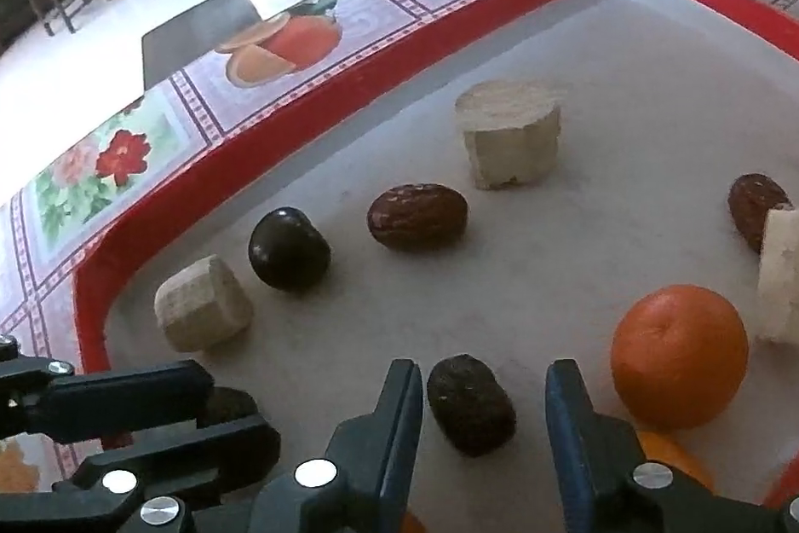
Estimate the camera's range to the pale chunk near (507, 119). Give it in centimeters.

16.2cm.

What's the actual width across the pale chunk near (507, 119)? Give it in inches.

1.2in.

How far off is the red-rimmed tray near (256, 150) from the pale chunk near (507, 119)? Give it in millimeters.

95mm.

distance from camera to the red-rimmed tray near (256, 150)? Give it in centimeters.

18.3cm.

